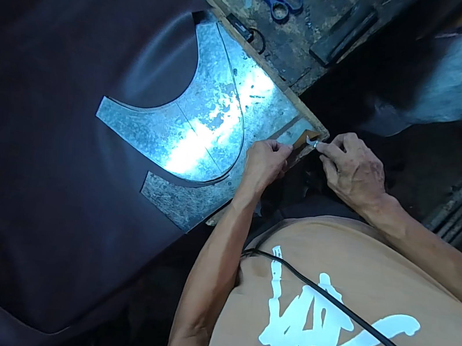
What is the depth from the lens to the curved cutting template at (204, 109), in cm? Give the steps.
Edge pixels: (96, 116), (217, 22)
Actual size across the view ≈ 34.2 cm
Size in the image = √((217 − 96)² + (116 − 22)²) = 153 px
Focal length ≈ 220 px
Distance = focal length × actual size ÷ size in the image = 220 × 34.2 ÷ 153 = 49.2 cm
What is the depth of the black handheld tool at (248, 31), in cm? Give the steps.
Edge pixels: (229, 13), (264, 50)
Actual size across the view ≈ 11.7 cm
Size in the image = √((264 − 229)² + (50 − 13)²) = 51 px
Distance = focal length × actual size ÷ size in the image = 220 × 11.7 ÷ 51 = 50.5 cm
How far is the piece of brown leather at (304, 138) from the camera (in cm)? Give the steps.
Edge pixels: (293, 150), (317, 132)
Actual size across the view ≈ 6.0 cm
Size in the image = √((317 − 293)² + (150 − 132)²) = 30 px
Distance = focal length × actual size ÷ size in the image = 220 × 6.0 ÷ 30 = 44.0 cm
